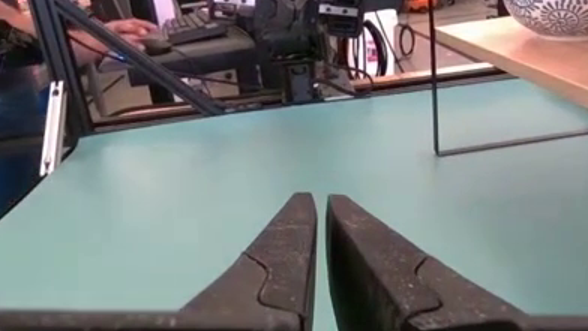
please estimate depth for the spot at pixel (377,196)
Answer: 19.5 inches
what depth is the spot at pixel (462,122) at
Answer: 25.6 inches
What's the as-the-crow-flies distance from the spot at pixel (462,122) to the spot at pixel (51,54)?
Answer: 24.0 inches
